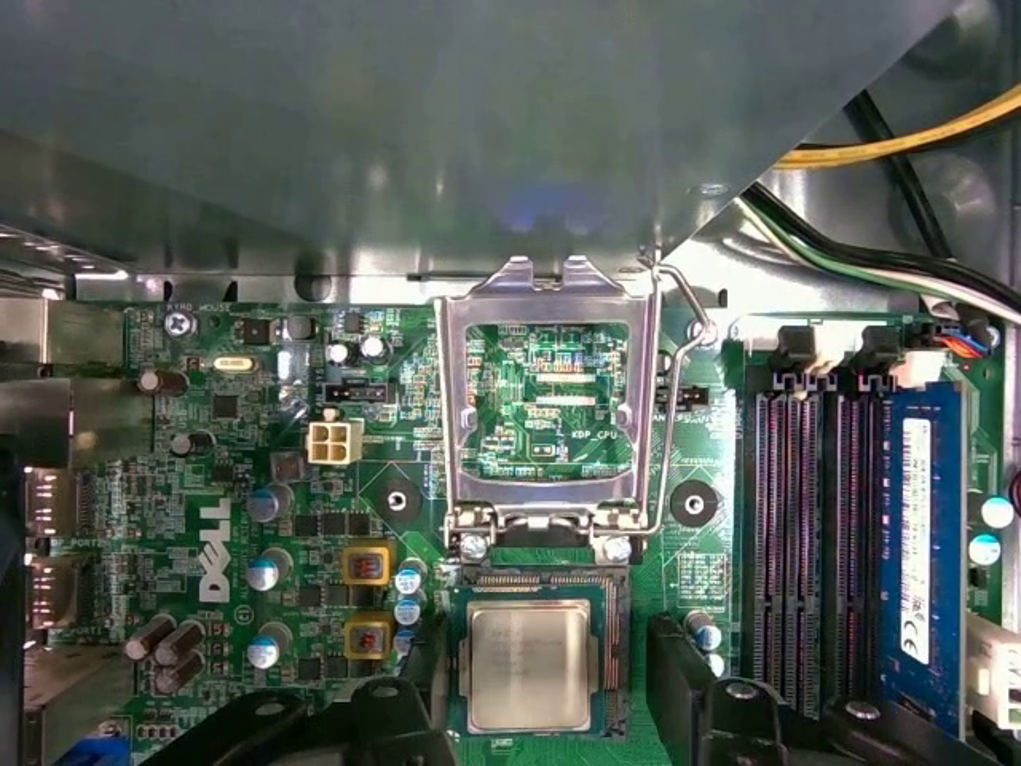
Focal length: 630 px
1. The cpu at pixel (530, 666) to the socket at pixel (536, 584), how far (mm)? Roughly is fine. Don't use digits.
twenty millimetres
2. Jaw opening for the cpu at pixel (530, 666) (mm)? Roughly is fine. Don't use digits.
thirty-two millimetres
